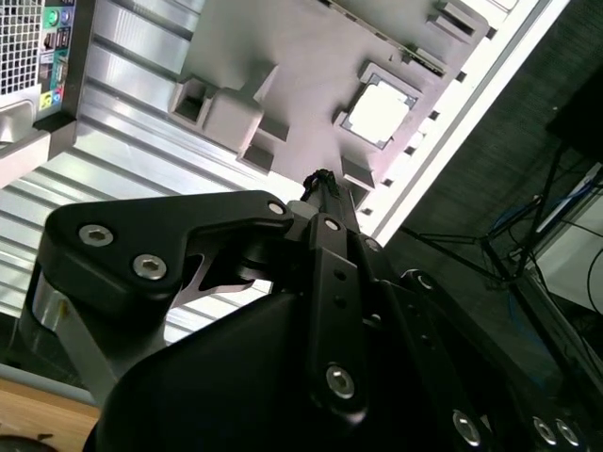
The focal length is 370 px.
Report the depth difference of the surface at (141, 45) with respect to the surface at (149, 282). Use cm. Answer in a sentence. Relative to the camera, the surface at (141, 45) is deeper than the surface at (149, 282) by 26.1 centimeters.
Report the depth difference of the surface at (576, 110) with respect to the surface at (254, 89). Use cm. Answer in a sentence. Relative to the camera, the surface at (576, 110) is deeper than the surface at (254, 89) by 88.1 centimeters.
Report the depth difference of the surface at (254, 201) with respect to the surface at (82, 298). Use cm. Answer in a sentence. Relative to the camera, the surface at (254, 201) is deeper than the surface at (82, 298) by 4.2 centimeters.
